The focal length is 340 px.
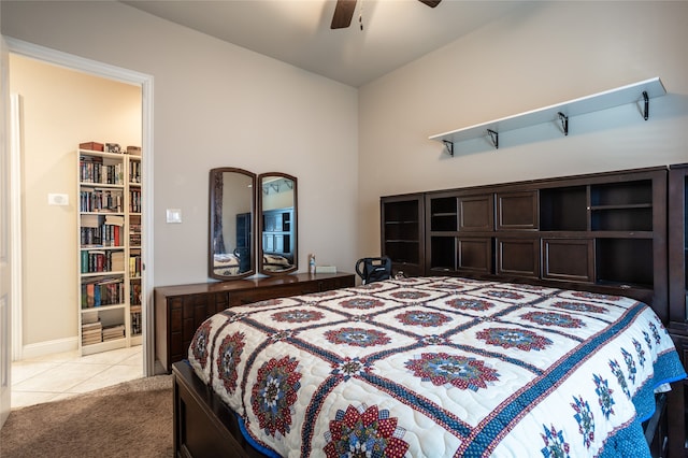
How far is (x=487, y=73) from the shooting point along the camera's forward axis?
308 centimetres

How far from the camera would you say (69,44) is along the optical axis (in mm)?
2516

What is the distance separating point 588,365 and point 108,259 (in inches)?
159

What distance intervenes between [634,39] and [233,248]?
3.53 meters

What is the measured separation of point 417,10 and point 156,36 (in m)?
2.22

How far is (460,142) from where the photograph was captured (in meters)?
3.30

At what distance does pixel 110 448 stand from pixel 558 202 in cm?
337

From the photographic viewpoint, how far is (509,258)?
2684mm

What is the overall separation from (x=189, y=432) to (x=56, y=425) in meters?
1.23

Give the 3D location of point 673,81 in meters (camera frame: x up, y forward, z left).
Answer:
(0.94, 2.15, -2.09)

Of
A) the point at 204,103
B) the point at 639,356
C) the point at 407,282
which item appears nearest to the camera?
the point at 639,356

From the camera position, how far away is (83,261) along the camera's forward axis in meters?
3.37

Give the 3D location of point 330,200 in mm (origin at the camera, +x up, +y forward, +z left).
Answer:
(346, 4129, 163)

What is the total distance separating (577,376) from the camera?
3.14 ft

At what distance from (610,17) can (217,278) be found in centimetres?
373

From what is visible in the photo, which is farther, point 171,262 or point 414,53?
point 414,53

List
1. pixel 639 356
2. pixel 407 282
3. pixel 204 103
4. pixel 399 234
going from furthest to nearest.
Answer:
1. pixel 399 234
2. pixel 204 103
3. pixel 407 282
4. pixel 639 356

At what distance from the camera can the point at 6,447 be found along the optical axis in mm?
1861

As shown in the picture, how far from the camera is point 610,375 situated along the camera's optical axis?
1067 mm

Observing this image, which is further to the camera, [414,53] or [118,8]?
[414,53]

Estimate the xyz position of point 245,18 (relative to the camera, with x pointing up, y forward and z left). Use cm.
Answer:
(181, 293, 85)

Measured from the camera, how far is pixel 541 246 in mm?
2469

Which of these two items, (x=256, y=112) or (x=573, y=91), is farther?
(x=256, y=112)
